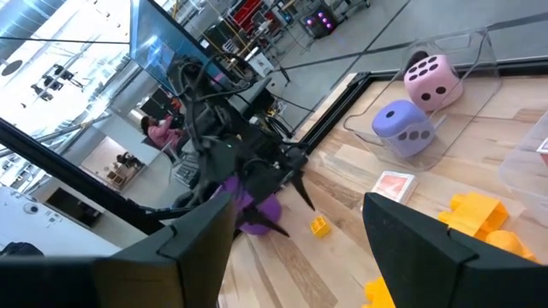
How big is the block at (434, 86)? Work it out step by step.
Physical size: about 10.3 cm
Endpoints: (421, 61), (444, 106)
Apparent size = sqrt((444 - 421)^2 + (106 - 61)^2) = 51 px
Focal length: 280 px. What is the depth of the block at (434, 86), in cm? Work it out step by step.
Distance = focal length * physical size / apparent size = 280 * 10.3 / 51 = 56.5 cm
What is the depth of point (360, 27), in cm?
403.6
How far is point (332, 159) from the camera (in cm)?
71.9
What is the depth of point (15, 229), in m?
3.305
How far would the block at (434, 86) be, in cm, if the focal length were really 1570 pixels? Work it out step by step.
Distance = focal length * physical size / apparent size = 1570 * 10.3 / 51 = 317.1 cm
